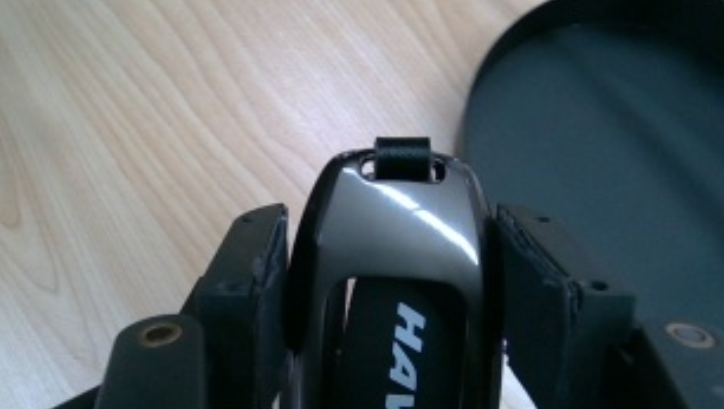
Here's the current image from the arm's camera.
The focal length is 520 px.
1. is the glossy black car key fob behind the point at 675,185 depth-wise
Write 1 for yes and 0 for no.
0
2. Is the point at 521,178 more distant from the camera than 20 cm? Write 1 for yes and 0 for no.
1
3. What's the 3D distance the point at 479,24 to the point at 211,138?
14.5 cm
